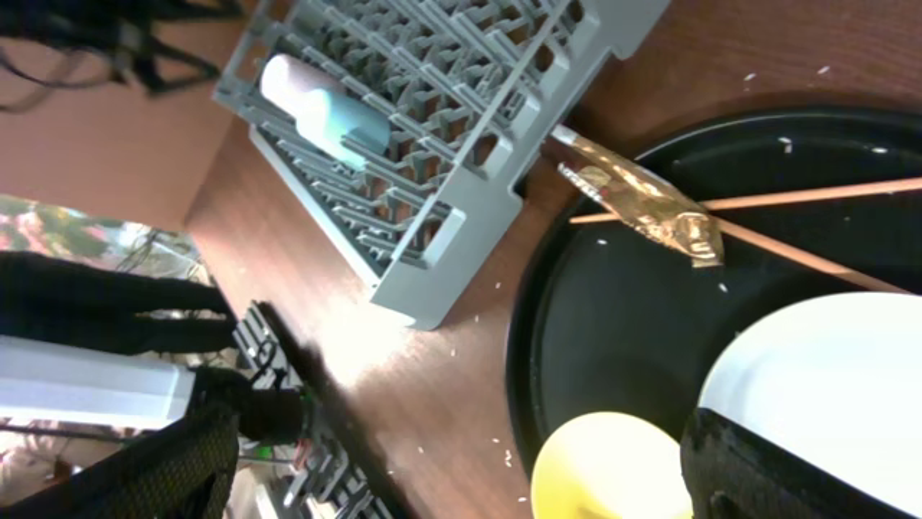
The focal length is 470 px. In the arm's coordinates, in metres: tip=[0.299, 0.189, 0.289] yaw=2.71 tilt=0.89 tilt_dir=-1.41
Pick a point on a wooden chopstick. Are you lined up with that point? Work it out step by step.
Wooden chopstick: pixel (891, 186)
Where the gripper would land if lowered vertically: (695, 401)
Error right in the image ≈ 0.126 m
Error up in the image ≈ 0.130 m
Image right, in the arm's axes = (cos(yaw), sin(yaw)) = (cos(2.71), sin(2.71)) = (-0.908, 0.418)
Image up, in the arm's axes = (-sin(yaw), cos(yaw)) = (-0.418, -0.908)
Move = error right × image right + error up × image up = 0.126 × (-0.908, 0.418) + 0.130 × (-0.418, -0.908) = (-0.169, -0.065) m
Target = tip + move = (0.299, 0.189) + (-0.169, -0.065) = (0.130, 0.124) m
Length of the move = √((-0.169)² + (-0.065)²) = 0.181 m
Lined up (within 0.02 m)? 0.181 ≥ 0.02, so no
